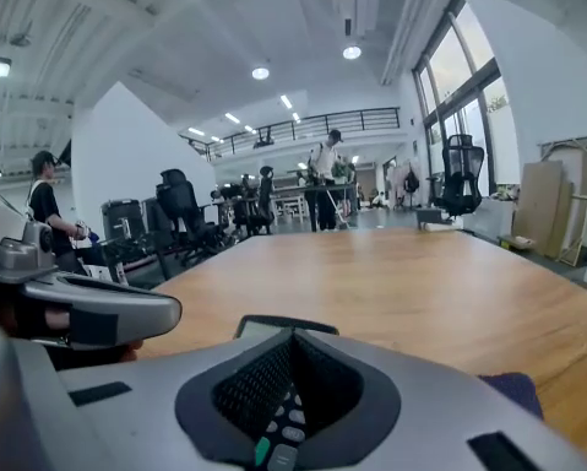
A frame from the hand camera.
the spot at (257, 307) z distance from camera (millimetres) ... 322
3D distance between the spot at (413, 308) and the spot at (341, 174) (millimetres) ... 1595
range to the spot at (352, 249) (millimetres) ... 593
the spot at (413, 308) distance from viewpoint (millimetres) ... 248
